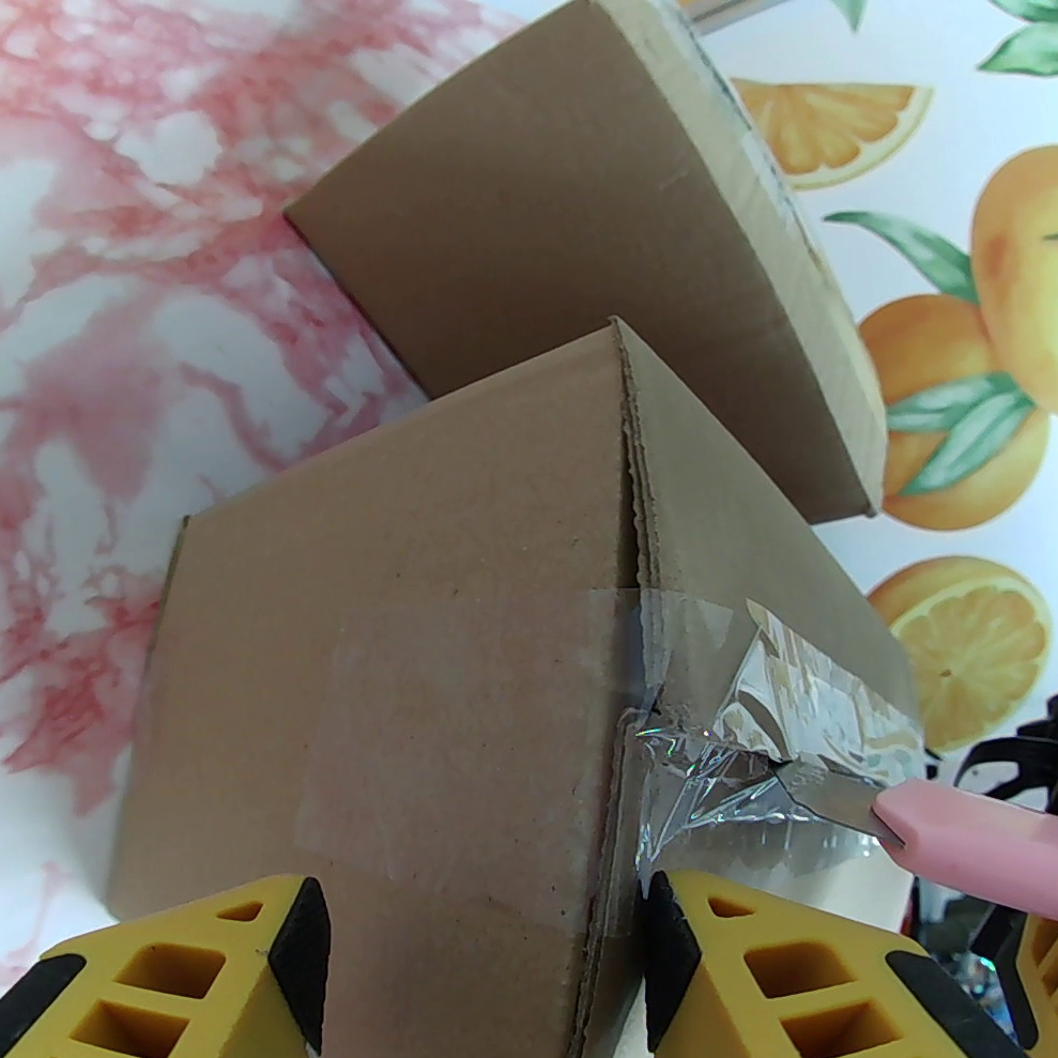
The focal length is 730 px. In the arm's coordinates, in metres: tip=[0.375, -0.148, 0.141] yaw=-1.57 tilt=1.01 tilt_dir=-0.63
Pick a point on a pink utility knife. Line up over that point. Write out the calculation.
Pink utility knife: pixel (984, 839)
Spot straight below the gripper: (197, 825)
Offset right in the picture ≈ 0.046 m
Offset up in the picture ≈ -0.002 m
Picture right, in the arm's axes = (cos(yaw), sin(yaw)) = (cos(-1.57), sin(-1.57)) = (0.001, -1.000)
Picture up, in the arm's axes = (-sin(yaw), cos(yaw)) = (1.000, 0.001)
Move = offset right · picture right + offset up · picture up = 0.046 · (0.001, -1.000) + (-0.002) · (1.000, 0.001) = (-0.002, -0.046) m
Target = tip + move = (0.375, -0.148) + (-0.002, -0.046) = (0.373, -0.194) m
Distance to move = √((-0.002)² + (-0.046)²) = 0.046 m
Already lined up (within 0.02 m)? 0.046 ≥ 0.02, so no
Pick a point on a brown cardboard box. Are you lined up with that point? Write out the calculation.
Brown cardboard box: pixel (585, 177)
Spot straight below the gripper: (197, 825)
Offset right in the picture ≈ 0.082 m
Offset up in the picture ≈ 0.197 m
Picture right, in the arm's axes = (cos(yaw), sin(yaw)) = (cos(-1.57), sin(-1.57)) = (0.001, -1.000)
Picture up, in the arm's axes = (-sin(yaw), cos(yaw)) = (1.000, 0.001)
Move = offset right · picture right + offset up · picture up = 0.082 · (0.001, -1.000) + 0.197 · (1.000, 0.001) = (0.197, -0.082) m
Target = tip + move = (0.375, -0.148) + (0.197, -0.082) = (0.572, -0.230) m
Distance to move = √(0.197² + (-0.082)²) = 0.213 m
Lined up (within 0.02 m)? 0.213 ≥ 0.02, so no
